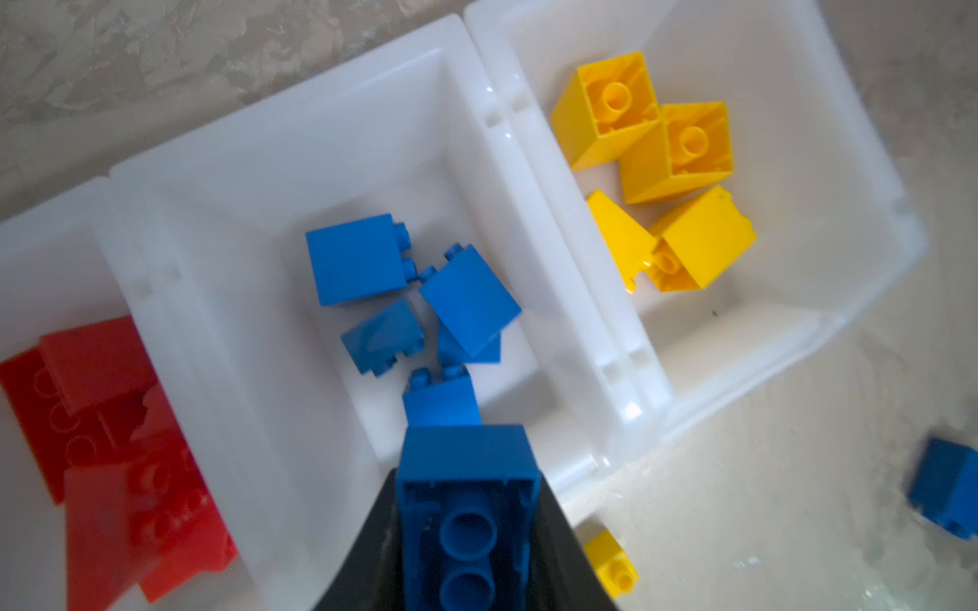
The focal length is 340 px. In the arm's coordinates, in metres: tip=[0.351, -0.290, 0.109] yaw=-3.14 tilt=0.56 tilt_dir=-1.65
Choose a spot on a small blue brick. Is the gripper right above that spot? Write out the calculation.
Small blue brick: at (388, 334)
Where the gripper would land: (470, 494)
Offset right in the image ≈ -0.034 m
Offset up in the image ≈ 0.041 m
Image right, in the arm's axes = (cos(yaw), sin(yaw)) = (cos(-3.14), sin(-3.14)) = (-1.000, -0.002)
Image up, in the arm's axes = (-sin(yaw), cos(yaw)) = (0.002, -1.000)
Move = offset right × image right + offset up × image up = -0.034 × (-1.000, -0.002) + 0.041 × (0.002, -1.000) = (0.034, -0.041) m
Goal = tip + move = (0.351, -0.290) + (0.034, -0.041) = (0.385, -0.331) m
Distance to move = √(0.034² + (-0.041)²) = 0.053 m
Lined up (within 0.02 m)? 0.053 ≥ 0.02, so no
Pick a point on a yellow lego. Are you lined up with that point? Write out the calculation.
Yellow lego: at (606, 111)
Where the gripper would land: (470, 494)
Offset right in the image ≈ 0.064 m
Offset up in the image ≈ 0.135 m
Image right, in the arm's axes = (cos(yaw), sin(yaw)) = (cos(-3.14), sin(-3.14)) = (-1.000, -0.002)
Image up, in the arm's axes = (-sin(yaw), cos(yaw)) = (0.002, -1.000)
Move = offset right × image right + offset up × image up = 0.064 × (-1.000, -0.002) + 0.135 × (0.002, -1.000) = (-0.064, -0.135) m
Goal = tip + move = (0.351, -0.290) + (-0.064, -0.135) = (0.287, -0.425) m
Distance to move = √((-0.064)² + (-0.135)²) = 0.149 m
Lined up (within 0.02 m)? 0.149 ≥ 0.02, so no
